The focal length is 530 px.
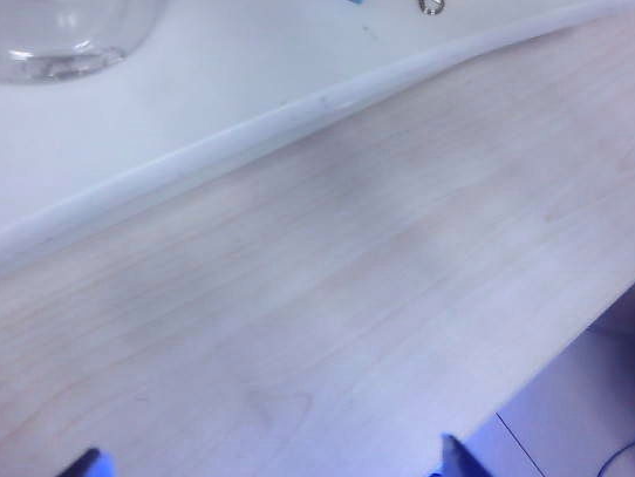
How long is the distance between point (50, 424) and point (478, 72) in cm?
30.6

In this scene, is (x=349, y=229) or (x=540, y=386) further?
(x=540, y=386)

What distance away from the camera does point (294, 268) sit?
0.254m

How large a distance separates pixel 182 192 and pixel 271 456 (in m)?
0.123

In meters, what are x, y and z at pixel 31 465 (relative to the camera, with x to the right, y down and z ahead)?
(-0.104, 0.083, 0.195)

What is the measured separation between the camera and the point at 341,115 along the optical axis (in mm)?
264

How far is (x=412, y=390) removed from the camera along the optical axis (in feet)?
0.795

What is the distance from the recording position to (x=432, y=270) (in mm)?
273

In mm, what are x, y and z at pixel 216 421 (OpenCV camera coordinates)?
(-41, 74, 216)

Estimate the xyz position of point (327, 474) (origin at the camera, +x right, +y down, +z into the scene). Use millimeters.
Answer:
(4, 97, 218)

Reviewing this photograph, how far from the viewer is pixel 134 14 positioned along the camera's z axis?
22.1 centimetres

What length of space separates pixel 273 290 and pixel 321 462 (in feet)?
0.253

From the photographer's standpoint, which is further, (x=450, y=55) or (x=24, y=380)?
(x=450, y=55)

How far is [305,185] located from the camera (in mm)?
276

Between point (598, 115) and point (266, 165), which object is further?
point (598, 115)

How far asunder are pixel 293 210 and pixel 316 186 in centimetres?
2.0

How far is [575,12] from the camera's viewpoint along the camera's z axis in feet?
1.000

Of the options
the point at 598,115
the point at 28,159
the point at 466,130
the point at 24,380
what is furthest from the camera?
the point at 598,115

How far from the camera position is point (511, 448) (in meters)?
1.016

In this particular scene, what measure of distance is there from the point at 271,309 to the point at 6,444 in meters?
0.112

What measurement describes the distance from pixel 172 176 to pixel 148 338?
0.070m

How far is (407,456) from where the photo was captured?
22.9 centimetres

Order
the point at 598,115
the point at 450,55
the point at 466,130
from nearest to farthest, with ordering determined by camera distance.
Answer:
1. the point at 450,55
2. the point at 466,130
3. the point at 598,115
